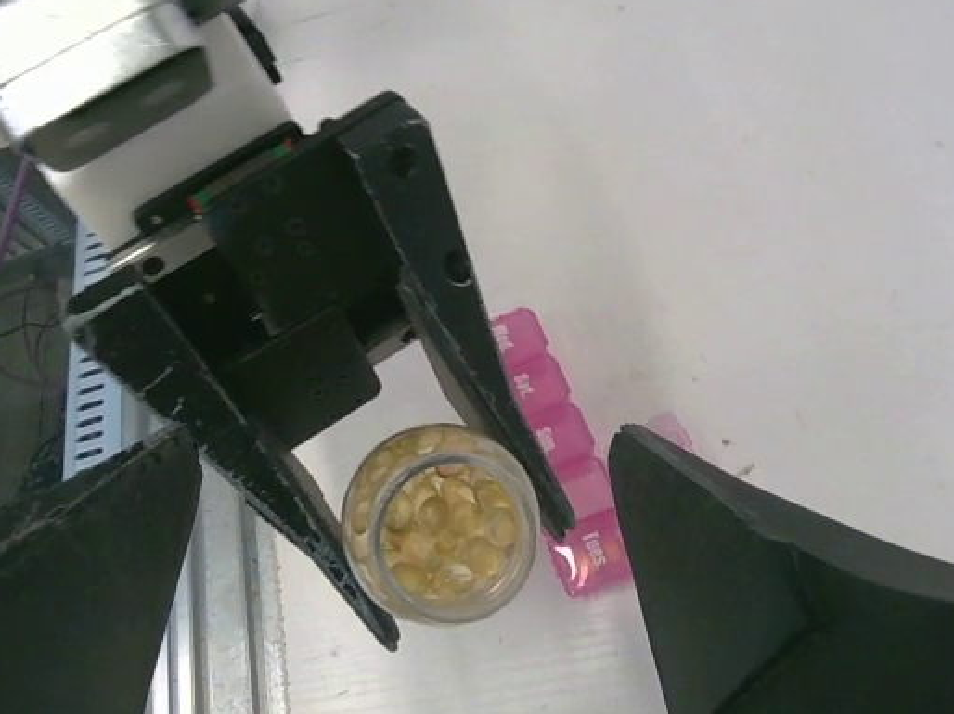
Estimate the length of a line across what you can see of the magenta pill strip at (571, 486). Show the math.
Actual size ≈ 14.1 cm
Opposite edges: (526, 309), (598, 591)
Size in the image = √((598 − 526)² + (591 − 309)²) = 291 px
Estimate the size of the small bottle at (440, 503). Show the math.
Actual size ≈ 4.6 cm
Opposite edges: (440, 425), (440, 624)
Size in the image = 624 − 425 = 199 px
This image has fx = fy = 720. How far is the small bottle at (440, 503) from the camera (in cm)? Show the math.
Distance from the camera = focal length × actual size ÷ size in the image = 720 × 4.6 ÷ 199 = 16.6 cm
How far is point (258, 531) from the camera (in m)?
0.380
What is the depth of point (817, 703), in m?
0.074
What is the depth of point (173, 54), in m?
0.135
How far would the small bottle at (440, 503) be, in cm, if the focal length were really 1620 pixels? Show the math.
Distance from the camera = focal length × actual size ÷ size in the image = 1620 × 4.6 ÷ 199 = 37.4 cm
